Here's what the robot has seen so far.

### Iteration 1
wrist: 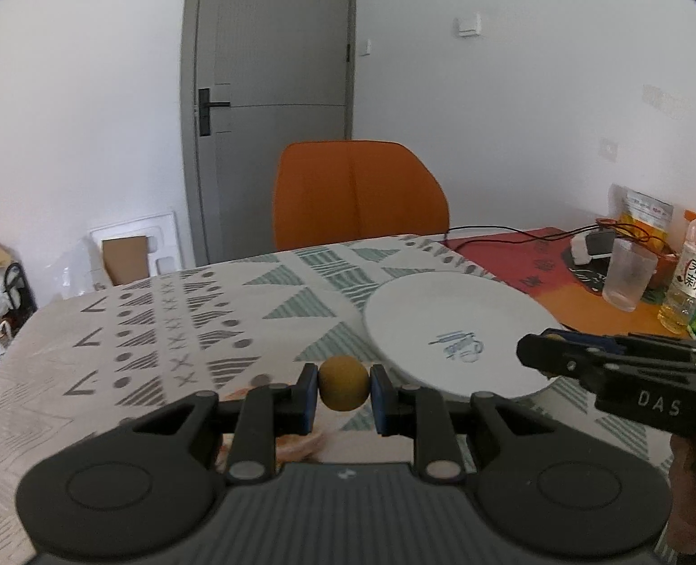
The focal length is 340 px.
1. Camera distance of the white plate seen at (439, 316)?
14.0 in, roughly.
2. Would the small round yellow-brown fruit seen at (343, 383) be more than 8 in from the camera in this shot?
no
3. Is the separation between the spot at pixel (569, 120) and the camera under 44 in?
yes

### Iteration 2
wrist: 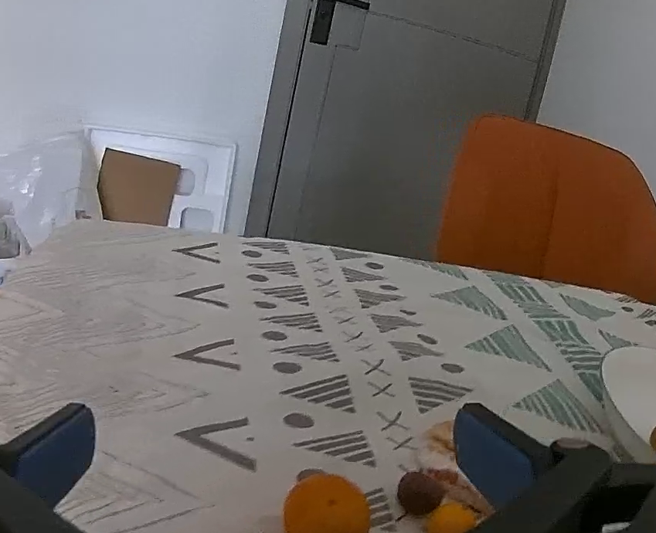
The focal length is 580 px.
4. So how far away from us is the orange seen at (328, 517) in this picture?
It's 9.5 in away.
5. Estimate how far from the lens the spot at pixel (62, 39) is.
Somewhere near 58.6 in.
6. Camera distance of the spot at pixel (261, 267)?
It's 20.6 in away.

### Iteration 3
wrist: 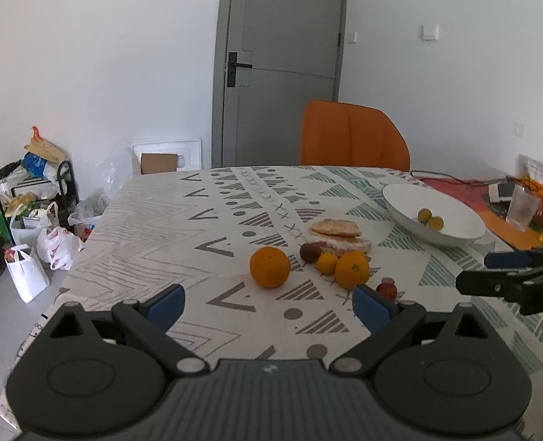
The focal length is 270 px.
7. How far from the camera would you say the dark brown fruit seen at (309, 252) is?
Around 12.1 in.
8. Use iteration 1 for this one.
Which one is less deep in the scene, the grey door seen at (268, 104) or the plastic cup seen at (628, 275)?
The plastic cup, by the look of it.
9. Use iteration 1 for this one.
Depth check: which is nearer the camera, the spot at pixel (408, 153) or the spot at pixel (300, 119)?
It looks like the spot at pixel (408, 153) is nearer.
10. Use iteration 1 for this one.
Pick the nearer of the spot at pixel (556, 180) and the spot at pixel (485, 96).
The spot at pixel (556, 180), I think.
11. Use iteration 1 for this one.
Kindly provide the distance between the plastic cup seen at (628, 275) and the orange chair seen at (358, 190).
The distance is about 25.3 in.
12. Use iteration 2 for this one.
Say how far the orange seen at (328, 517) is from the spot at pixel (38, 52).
Estimated: 66.7 in.
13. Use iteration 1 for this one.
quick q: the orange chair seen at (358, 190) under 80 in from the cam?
yes
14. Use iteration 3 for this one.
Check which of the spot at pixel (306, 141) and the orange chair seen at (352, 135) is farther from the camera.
The orange chair seen at (352, 135) is farther.
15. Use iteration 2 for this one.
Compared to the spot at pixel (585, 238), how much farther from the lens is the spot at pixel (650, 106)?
My estimate is 13.9 in.
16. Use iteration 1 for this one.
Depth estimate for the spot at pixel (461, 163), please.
Roughly 42.7 in.
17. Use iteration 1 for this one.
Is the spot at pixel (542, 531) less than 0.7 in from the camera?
no
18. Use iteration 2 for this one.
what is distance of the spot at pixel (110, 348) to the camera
Approximately 14.1 in.
